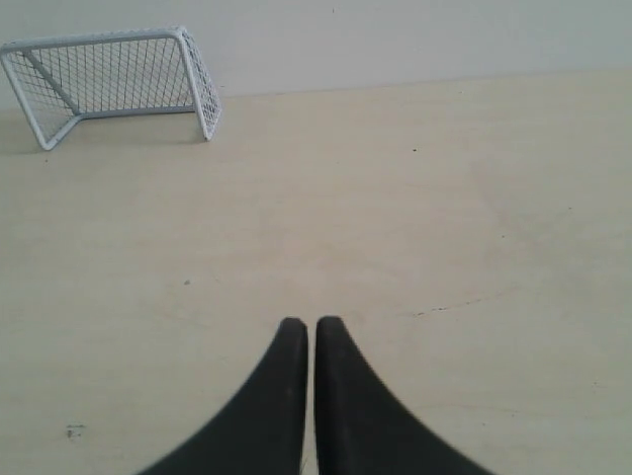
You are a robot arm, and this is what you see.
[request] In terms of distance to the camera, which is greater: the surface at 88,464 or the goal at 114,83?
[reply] The goal at 114,83
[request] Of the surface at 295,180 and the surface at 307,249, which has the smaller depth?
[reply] The surface at 307,249
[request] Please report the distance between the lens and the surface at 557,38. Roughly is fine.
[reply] 612 millimetres
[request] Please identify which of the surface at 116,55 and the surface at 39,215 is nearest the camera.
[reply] The surface at 39,215
